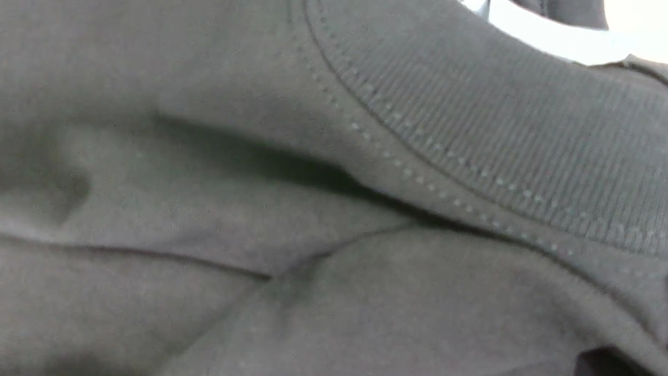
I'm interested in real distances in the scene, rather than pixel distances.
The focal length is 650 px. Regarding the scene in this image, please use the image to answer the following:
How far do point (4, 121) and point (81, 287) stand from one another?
3.7cm

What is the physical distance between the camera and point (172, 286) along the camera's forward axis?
0.14 metres

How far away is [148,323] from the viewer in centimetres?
14.0

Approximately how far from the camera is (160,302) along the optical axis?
0.458ft

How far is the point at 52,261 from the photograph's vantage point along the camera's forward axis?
14.2 centimetres

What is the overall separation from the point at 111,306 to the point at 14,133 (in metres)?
0.04

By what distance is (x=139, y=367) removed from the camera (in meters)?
0.14

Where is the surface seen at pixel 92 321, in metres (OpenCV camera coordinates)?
(-0.050, 0.028, 0.142)

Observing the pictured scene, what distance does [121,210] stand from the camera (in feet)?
0.43

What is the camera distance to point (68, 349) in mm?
143

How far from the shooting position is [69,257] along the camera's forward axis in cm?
14.2

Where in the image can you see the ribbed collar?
(535, 151)

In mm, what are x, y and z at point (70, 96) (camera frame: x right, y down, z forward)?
(-53, -18, 140)

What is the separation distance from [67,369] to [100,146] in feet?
0.16
